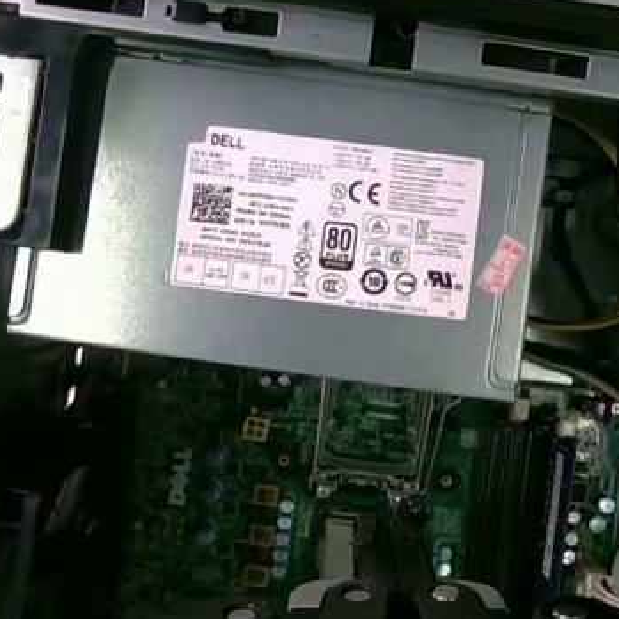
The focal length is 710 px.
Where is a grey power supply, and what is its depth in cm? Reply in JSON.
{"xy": [295, 220], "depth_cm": 18.3}
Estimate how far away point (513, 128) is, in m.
0.18
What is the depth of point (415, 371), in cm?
18.3
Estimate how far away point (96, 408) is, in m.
0.27
